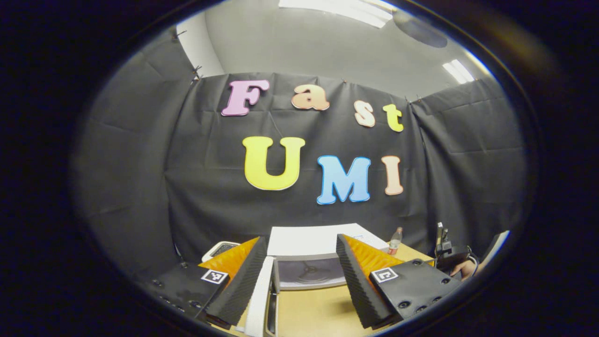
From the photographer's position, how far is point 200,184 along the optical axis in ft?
2.238

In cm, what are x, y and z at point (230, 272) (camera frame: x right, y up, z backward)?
(-4.7, -7.8, -7.2)

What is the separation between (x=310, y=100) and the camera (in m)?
0.887

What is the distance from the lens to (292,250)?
16.79 inches

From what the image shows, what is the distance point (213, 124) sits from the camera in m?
0.742

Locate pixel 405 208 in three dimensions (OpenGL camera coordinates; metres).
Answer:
(0.765, -0.301, -0.858)

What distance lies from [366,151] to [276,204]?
0.678 m

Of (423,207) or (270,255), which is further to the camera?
(423,207)

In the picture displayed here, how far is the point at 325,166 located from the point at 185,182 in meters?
0.818

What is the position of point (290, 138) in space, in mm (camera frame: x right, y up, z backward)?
(-51, 213, -830)

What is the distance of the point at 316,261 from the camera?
1.832 feet

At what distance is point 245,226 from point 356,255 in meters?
0.747

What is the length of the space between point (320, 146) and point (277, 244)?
2.094ft

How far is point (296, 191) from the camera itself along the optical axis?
0.808 meters

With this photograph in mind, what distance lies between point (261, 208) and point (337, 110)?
83.9cm

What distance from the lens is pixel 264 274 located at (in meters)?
0.293

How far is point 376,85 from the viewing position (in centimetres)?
170.7

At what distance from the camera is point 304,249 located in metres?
0.433

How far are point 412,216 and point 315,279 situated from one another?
859 millimetres

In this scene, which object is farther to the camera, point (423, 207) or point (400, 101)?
point (400, 101)

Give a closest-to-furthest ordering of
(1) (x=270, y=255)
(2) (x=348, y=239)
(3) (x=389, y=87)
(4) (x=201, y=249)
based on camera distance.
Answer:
(2) (x=348, y=239) < (1) (x=270, y=255) < (4) (x=201, y=249) < (3) (x=389, y=87)

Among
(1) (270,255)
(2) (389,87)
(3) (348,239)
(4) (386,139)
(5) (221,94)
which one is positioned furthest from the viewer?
(2) (389,87)

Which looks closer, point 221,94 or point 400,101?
point 221,94
